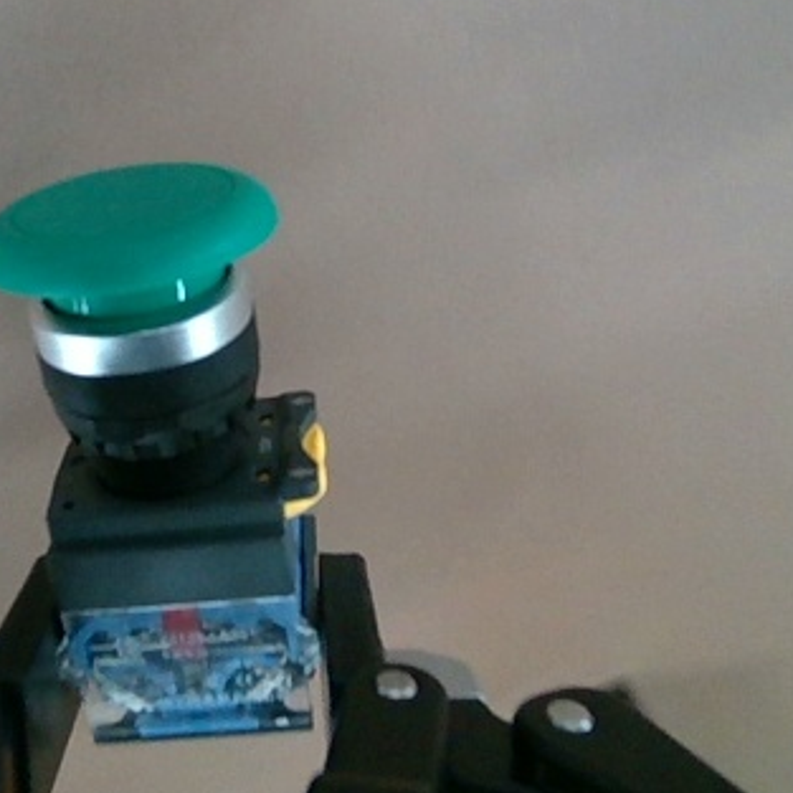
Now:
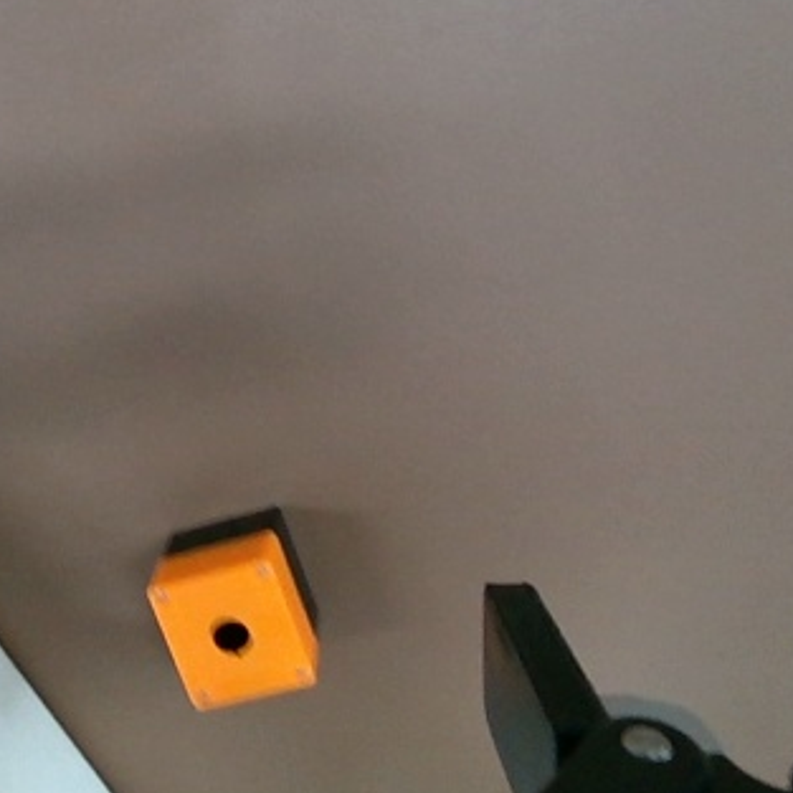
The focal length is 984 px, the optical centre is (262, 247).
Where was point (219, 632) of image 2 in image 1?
out of view
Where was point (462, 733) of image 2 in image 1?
out of view
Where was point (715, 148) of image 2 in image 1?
out of view
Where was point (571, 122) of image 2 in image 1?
out of view
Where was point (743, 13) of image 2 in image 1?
out of view
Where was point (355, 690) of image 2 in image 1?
out of view
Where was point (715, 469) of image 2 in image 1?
out of view
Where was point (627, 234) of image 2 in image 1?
out of view
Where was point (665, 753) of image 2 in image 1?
on the gripper
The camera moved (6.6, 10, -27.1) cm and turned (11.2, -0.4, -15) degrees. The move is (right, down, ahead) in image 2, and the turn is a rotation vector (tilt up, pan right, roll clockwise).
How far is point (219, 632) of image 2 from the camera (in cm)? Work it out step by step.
In image 1: out of view, so can't triangulate
Depth ≈ 54.4 cm
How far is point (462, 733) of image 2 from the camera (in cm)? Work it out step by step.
In image 1: out of view, so can't triangulate
Depth ≈ 60.7 cm
